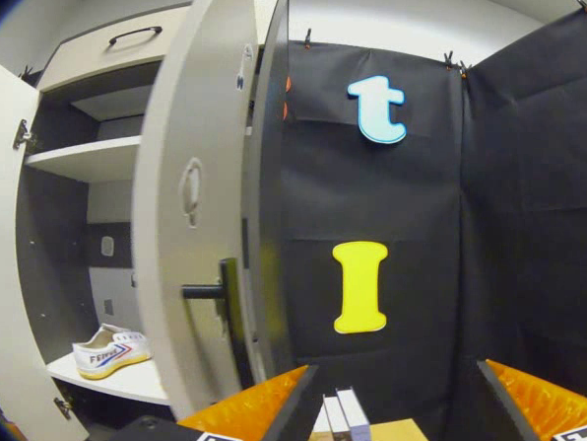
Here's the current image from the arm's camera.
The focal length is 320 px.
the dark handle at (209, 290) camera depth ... 199 mm.
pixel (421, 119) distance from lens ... 981 mm.
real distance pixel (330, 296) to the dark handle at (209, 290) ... 730 mm.
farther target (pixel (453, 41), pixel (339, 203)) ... Pixel (453, 41).
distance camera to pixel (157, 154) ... 167 mm.
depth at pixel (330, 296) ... 884 mm.
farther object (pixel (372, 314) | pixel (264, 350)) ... Pixel (372, 314).
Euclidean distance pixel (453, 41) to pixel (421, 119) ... 620 mm.
